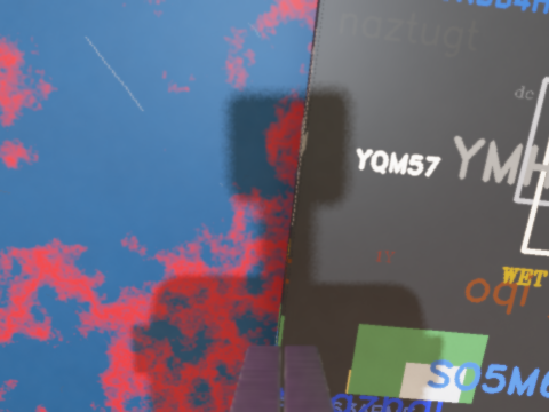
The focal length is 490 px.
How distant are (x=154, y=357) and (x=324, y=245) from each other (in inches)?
3.13

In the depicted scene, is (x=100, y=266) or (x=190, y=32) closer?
(x=190, y=32)

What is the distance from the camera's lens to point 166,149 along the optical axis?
0.165m

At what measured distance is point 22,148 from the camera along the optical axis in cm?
16.5

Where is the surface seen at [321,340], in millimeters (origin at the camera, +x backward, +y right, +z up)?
(-169, 16, -46)

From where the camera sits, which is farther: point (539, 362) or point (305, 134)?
point (539, 362)

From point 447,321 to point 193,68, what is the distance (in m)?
0.120

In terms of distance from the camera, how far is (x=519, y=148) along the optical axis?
0.152 meters

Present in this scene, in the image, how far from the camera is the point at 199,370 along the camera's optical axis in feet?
0.616

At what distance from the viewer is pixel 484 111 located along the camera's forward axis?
0.488 feet

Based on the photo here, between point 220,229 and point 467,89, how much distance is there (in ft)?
0.302

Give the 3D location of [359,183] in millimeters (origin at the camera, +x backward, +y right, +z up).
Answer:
(-155, 27, 7)

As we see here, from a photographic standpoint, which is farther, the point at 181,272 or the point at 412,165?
the point at 181,272

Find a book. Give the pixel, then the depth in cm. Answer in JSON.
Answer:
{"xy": [476, 205], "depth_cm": 15.7}

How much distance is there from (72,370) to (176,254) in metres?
0.062

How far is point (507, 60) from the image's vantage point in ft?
0.474

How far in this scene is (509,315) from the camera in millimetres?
167

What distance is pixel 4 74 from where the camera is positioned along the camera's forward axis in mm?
159
